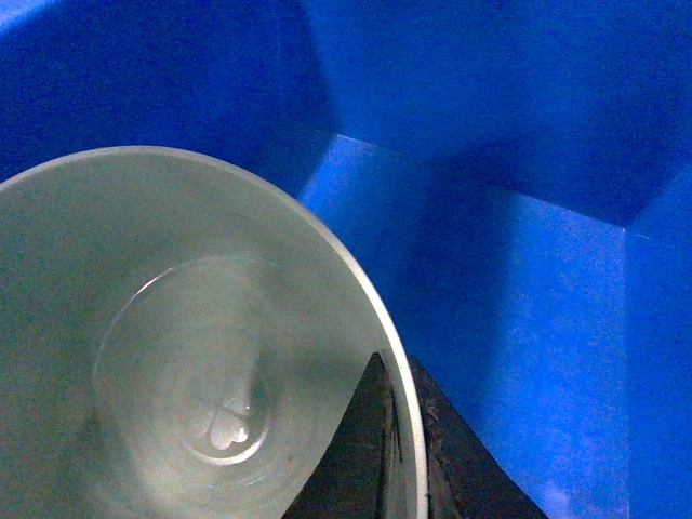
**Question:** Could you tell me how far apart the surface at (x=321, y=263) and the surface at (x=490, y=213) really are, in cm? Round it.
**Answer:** Around 28 cm.

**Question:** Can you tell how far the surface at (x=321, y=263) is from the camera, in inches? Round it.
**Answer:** Its depth is about 3 in.

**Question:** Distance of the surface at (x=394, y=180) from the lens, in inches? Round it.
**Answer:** That's 14 in.

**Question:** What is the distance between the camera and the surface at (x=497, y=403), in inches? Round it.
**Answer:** It's about 10 in away.

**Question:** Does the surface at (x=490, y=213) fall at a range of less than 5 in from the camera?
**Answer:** no

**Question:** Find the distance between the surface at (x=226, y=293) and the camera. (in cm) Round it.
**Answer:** The surface at (x=226, y=293) sits about 12 cm away.

